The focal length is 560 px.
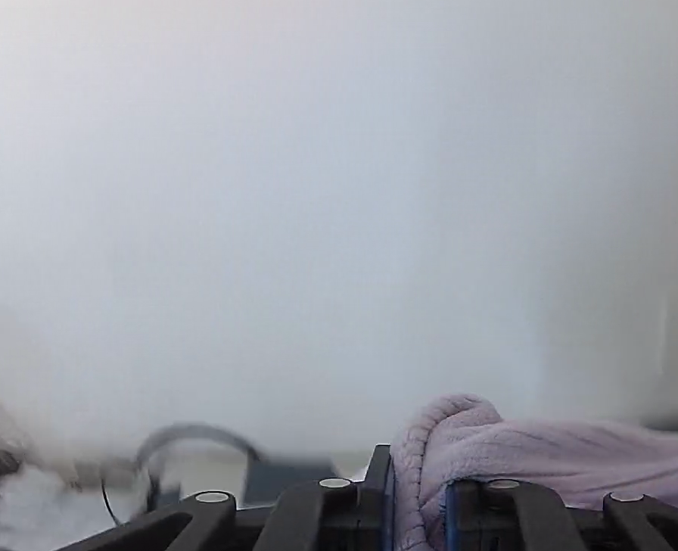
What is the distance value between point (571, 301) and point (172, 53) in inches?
18.19

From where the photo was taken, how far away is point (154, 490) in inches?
20.77

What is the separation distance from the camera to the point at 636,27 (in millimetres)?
500

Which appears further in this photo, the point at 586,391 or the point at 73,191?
the point at 586,391

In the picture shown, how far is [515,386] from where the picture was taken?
0.557m

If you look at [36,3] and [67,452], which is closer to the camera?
[36,3]

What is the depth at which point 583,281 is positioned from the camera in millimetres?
547

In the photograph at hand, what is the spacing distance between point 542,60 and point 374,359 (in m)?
0.339

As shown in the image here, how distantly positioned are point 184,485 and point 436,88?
45.3 cm

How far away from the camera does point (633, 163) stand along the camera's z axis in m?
0.529

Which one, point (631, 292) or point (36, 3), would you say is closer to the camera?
point (36, 3)

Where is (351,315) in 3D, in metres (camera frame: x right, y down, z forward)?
(0.012, 0.037, 0.531)

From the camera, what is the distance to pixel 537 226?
53.4cm

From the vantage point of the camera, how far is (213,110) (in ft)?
1.593

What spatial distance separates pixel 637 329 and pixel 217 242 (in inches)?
17.79

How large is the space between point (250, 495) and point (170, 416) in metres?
0.110

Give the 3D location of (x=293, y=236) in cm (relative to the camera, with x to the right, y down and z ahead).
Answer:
(-4.2, -3.6, 51.4)

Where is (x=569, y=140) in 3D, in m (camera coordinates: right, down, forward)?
(0.225, -0.139, 0.520)

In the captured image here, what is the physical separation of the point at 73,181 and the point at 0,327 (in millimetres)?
164

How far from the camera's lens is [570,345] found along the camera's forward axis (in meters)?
0.556

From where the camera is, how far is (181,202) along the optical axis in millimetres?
496
